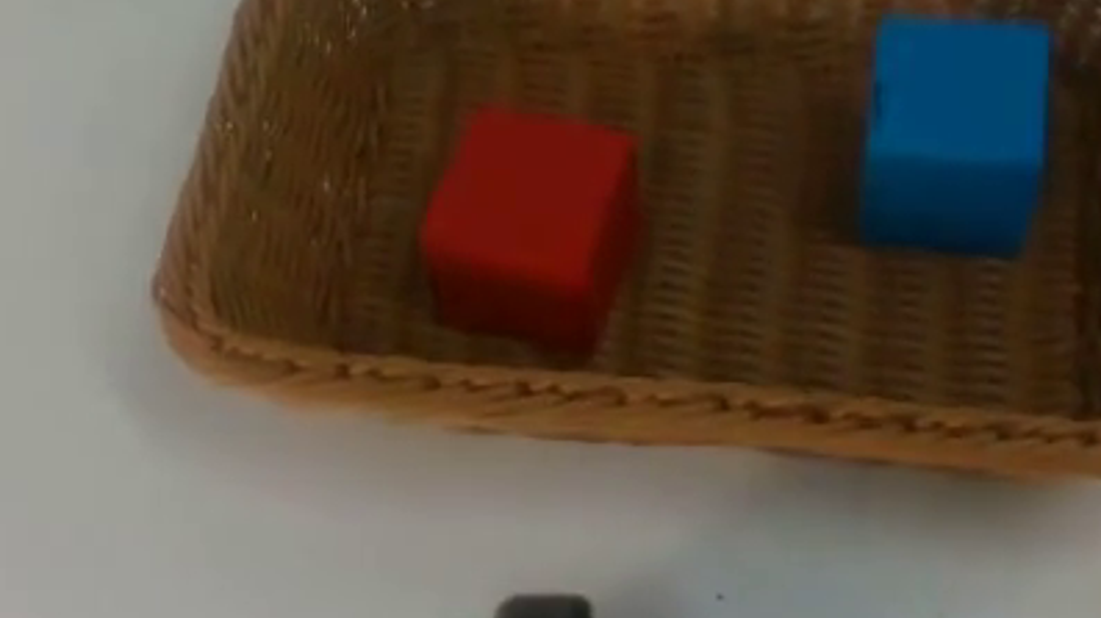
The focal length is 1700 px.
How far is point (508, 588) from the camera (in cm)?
48.2
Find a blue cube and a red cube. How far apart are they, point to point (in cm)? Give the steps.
Blue cube: at (958, 103), depth ≈ 48.0 cm
Red cube: at (533, 214), depth ≈ 47.3 cm
Offset across the image ≈ 12.4 cm
Depth offset = 48.0 - 47.3 = 0.7 cm
Total distance = sqrt(offset across the image^2 + depth offset^2) = sqrt(12.4^2 + 0.7^2) = 12.4 cm
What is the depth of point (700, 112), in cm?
55.2
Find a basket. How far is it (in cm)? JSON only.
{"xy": [680, 6], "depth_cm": 55.8}
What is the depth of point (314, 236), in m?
0.53
